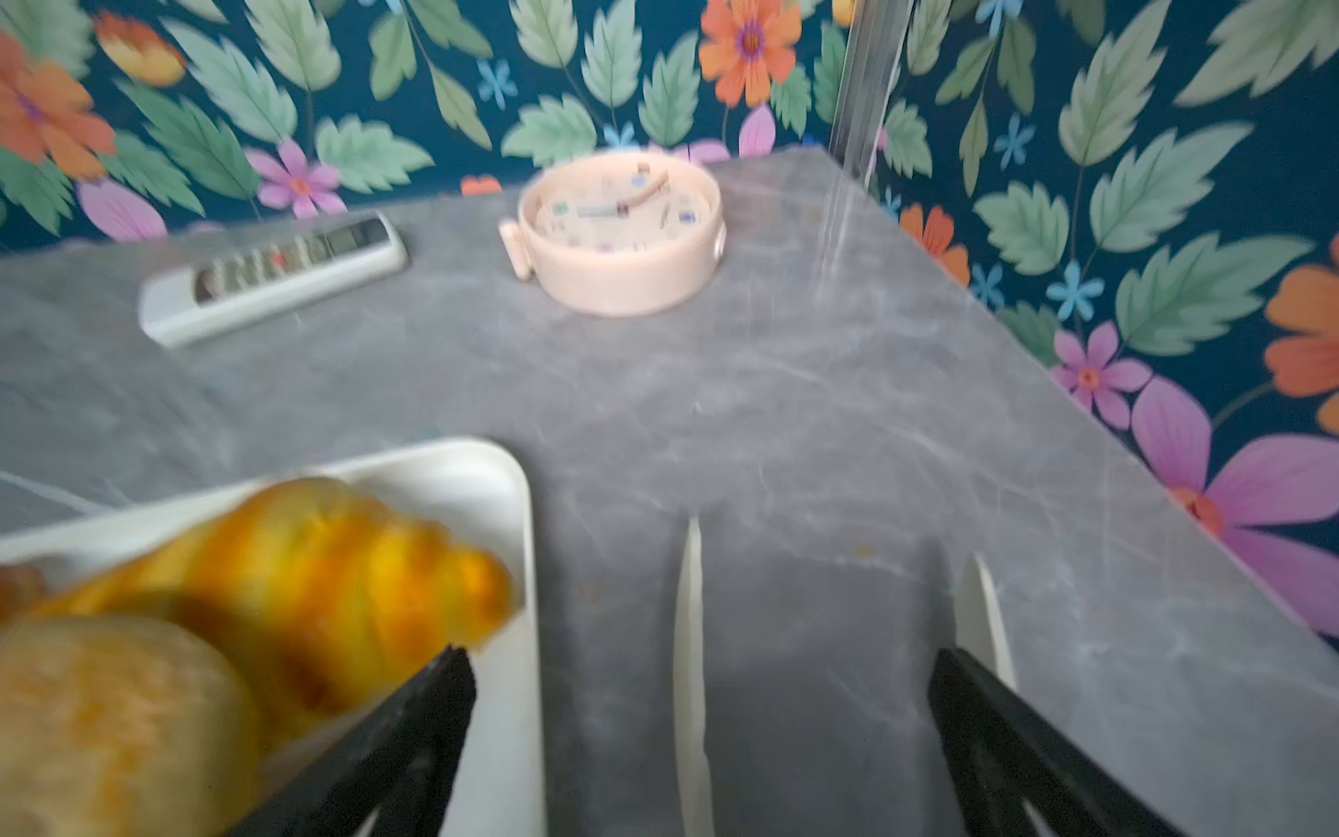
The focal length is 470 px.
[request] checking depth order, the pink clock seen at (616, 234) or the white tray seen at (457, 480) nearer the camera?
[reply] the white tray
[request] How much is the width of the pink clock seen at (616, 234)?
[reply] approx. 5.1 inches
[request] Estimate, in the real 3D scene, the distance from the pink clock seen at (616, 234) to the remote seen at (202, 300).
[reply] approx. 9.2 inches
